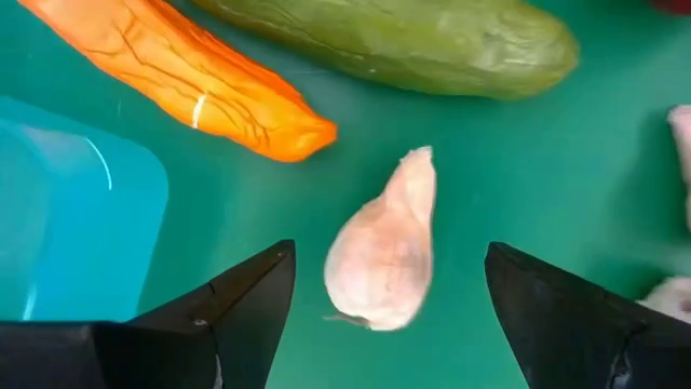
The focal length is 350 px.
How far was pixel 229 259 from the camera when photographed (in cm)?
15.6

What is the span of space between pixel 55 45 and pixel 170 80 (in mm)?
64

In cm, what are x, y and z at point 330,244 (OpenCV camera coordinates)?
(-0.8, 2.0, 15.4)

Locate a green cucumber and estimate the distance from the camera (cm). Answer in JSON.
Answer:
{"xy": [400, 39], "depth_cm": 11.8}

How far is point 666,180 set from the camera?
0.494 feet

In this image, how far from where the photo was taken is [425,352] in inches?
6.31

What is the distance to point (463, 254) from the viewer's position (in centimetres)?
15.5

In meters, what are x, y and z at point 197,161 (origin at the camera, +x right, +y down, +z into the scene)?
(-0.066, -0.016, 0.153)

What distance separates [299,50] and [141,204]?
0.093 meters

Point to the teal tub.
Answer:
(65, 205)

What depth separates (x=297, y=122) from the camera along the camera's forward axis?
135mm

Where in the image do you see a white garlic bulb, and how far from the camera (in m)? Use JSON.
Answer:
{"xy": [384, 259], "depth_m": 0.134}

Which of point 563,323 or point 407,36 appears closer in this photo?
point 563,323

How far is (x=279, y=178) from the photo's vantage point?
6.13 inches

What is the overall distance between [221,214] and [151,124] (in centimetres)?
4.9

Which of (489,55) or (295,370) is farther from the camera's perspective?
(295,370)

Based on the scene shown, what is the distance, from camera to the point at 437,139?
150 millimetres

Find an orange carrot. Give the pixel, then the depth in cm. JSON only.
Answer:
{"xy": [185, 75], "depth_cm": 13.6}

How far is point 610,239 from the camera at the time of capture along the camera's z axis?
15.5cm

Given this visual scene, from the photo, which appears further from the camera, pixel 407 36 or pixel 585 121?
pixel 585 121
